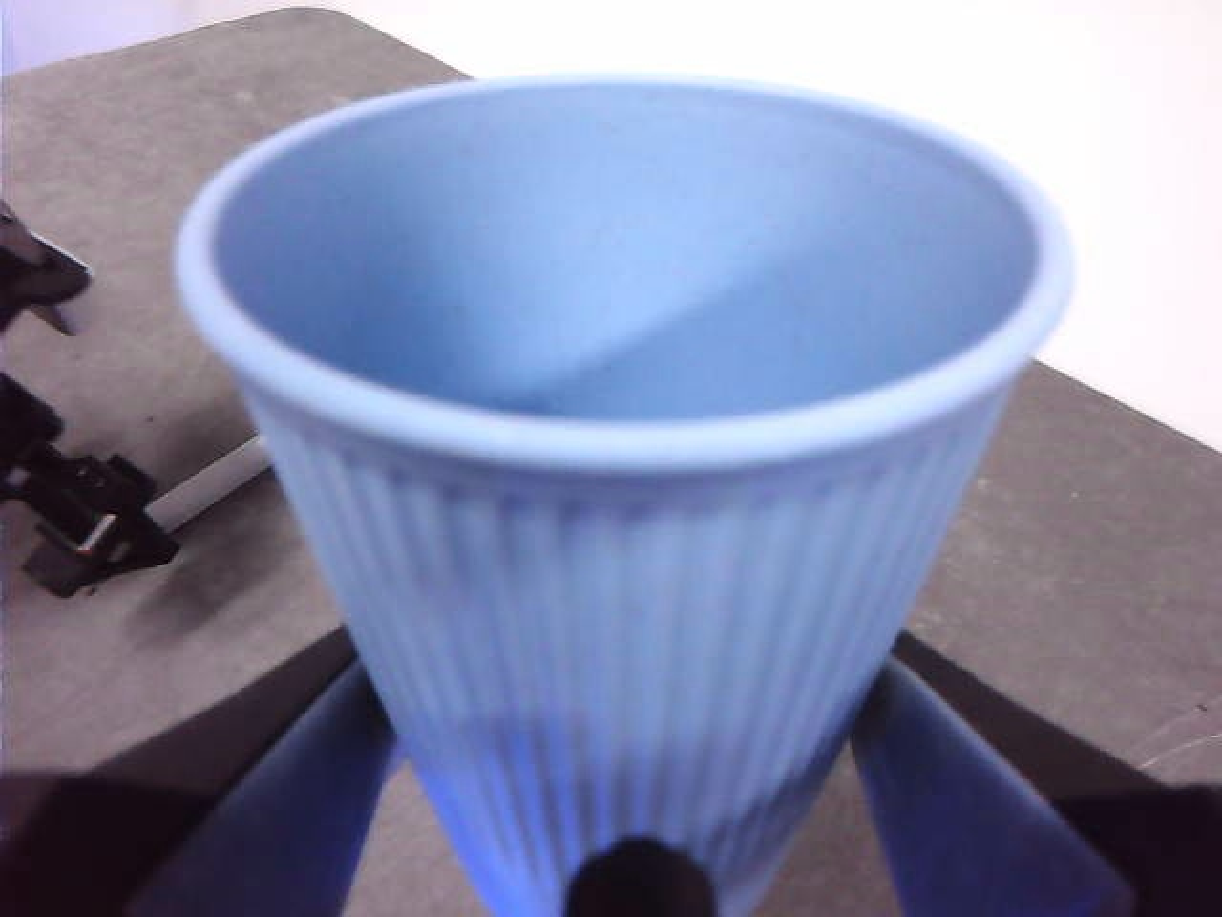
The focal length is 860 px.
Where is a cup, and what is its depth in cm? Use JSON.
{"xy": [631, 480], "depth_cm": 5.4}
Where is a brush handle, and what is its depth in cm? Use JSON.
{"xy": [207, 484], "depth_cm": 48.3}
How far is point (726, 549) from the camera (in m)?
0.059
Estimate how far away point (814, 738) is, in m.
0.087
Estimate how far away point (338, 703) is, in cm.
9.9
